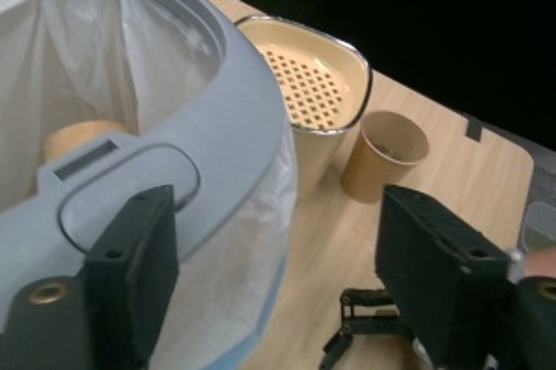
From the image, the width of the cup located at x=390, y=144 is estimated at 0.06 m.
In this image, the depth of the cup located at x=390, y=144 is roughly 0.44 m.
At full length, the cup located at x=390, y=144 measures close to 0.10 m.
